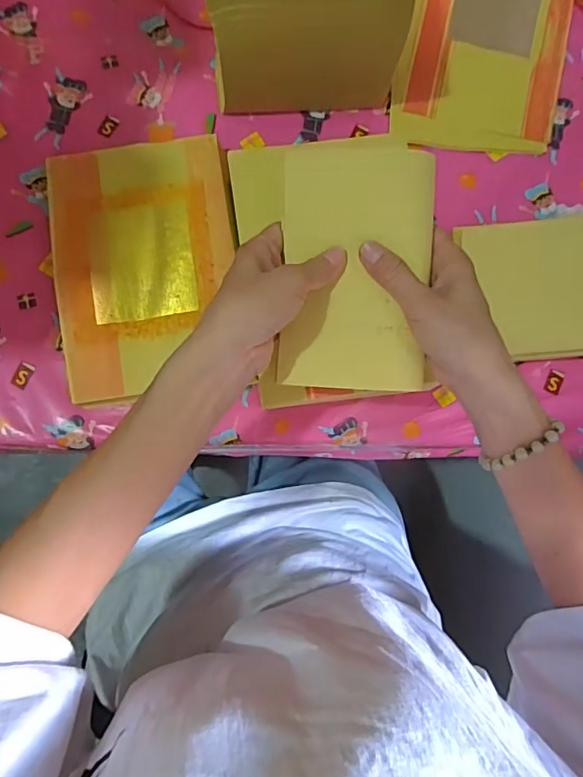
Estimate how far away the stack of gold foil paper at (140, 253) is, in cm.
44.6
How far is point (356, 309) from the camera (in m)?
0.336
